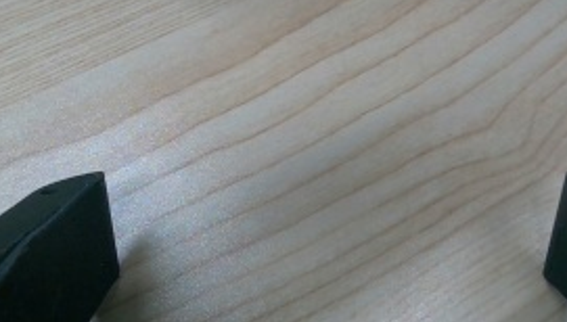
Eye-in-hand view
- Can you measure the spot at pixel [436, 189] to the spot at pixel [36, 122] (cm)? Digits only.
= 12.8
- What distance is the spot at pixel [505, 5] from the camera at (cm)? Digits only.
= 17.3
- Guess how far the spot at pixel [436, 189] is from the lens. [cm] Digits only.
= 13.7
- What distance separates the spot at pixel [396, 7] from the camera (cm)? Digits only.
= 17.2
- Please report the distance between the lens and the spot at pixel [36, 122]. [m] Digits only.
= 0.148
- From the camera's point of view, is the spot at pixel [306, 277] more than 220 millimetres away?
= No
